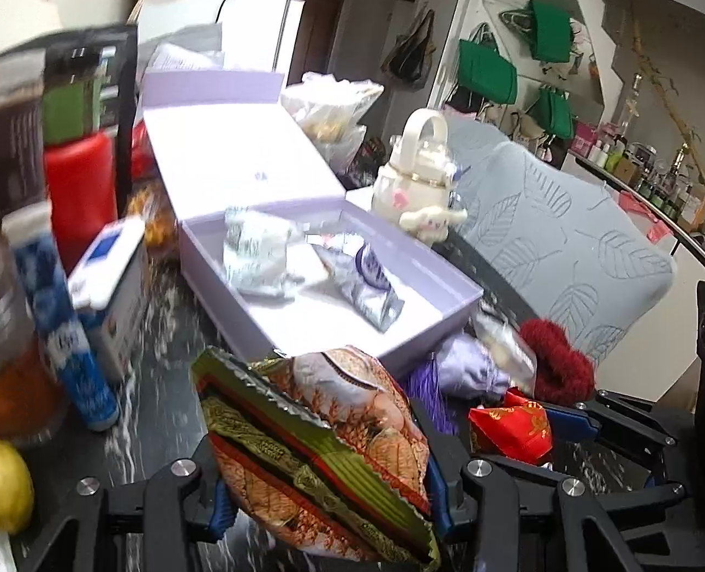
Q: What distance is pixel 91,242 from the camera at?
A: Around 22.9 centimeters.
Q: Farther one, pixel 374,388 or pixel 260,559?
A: Pixel 260,559.
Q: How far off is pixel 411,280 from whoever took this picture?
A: Around 39.0 centimeters.
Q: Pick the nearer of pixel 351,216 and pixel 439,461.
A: Pixel 439,461.
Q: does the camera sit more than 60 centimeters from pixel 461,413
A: No.
